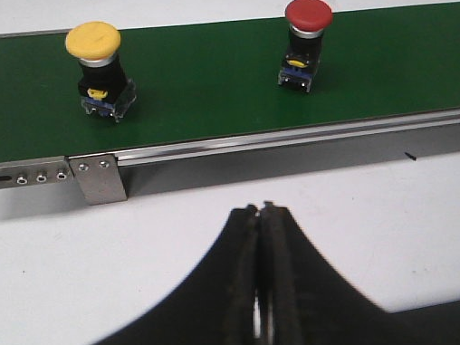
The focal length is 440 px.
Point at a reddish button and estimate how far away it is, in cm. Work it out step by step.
Position in the image: (309, 14)
Edges: (285, 14), (331, 14)
Apparent span = 331 − 285 = 46 px
Real span ≈ 3.6 cm
Distance = focal length × real span ÷ apparent span = 440 × 3.6 ÷ 46 = 34.4 cm
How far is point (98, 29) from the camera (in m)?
0.32
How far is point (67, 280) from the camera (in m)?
0.35
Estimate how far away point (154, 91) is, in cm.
39.0
